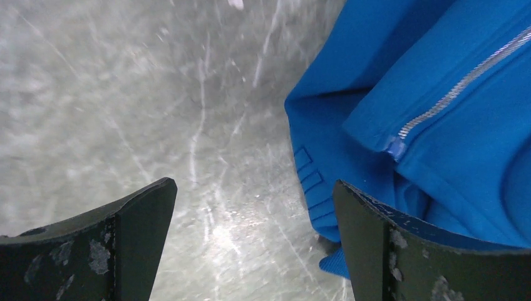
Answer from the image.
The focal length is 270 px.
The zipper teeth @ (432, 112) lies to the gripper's right.
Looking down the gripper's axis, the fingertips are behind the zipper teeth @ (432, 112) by 0.046 m.
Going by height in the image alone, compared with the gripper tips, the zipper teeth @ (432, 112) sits higher.
